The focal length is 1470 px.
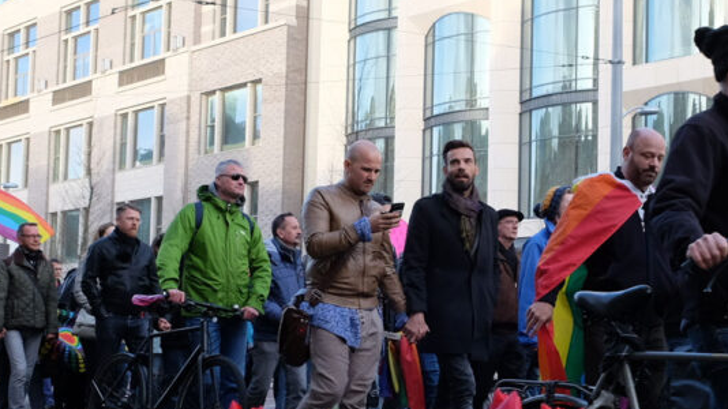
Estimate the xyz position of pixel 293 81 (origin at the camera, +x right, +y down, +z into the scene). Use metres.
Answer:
(-2.11, -3.71, 44.99)

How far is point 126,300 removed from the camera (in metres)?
11.6

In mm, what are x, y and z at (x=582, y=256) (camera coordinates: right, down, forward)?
(1036, 248, 6943)

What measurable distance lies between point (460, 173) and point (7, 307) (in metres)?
5.60

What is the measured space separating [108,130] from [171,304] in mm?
43959

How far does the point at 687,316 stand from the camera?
489 centimetres

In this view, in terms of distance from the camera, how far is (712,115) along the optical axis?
15.9 ft

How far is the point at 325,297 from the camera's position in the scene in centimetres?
779

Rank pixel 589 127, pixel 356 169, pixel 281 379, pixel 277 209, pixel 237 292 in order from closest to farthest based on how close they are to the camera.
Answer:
pixel 356 169 → pixel 237 292 → pixel 281 379 → pixel 589 127 → pixel 277 209

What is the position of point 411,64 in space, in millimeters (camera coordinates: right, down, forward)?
(1306, -3845, 40960)

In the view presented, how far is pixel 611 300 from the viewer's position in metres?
5.41

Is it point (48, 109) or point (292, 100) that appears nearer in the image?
point (292, 100)

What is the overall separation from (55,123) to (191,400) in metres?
47.7

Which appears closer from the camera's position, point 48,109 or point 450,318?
point 450,318

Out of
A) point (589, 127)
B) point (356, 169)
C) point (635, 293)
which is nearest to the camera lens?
point (635, 293)

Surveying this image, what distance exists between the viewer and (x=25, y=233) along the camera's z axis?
41.4 ft

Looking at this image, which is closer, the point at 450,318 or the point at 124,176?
the point at 450,318

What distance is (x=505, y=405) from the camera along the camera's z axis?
6.91ft

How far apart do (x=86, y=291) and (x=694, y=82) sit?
23.6 m

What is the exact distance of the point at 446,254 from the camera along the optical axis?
26.6 ft

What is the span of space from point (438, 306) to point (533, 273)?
1470 mm

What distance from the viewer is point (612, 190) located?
7.12 meters

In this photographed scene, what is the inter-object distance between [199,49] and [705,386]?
4440 centimetres
